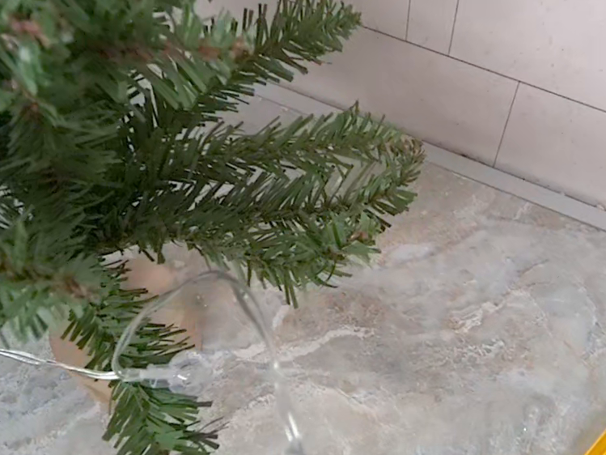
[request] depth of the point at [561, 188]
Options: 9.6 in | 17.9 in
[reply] 17.9 in
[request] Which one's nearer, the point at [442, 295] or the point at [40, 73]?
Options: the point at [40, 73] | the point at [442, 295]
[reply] the point at [40, 73]
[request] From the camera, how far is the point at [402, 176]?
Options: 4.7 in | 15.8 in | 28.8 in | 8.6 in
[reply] 8.6 in
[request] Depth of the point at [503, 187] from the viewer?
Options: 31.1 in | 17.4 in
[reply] 17.4 in
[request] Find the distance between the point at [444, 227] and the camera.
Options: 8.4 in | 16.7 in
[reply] 16.7 in
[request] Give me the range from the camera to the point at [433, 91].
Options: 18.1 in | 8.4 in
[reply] 18.1 in
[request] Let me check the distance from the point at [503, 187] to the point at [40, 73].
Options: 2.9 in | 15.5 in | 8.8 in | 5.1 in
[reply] 15.5 in
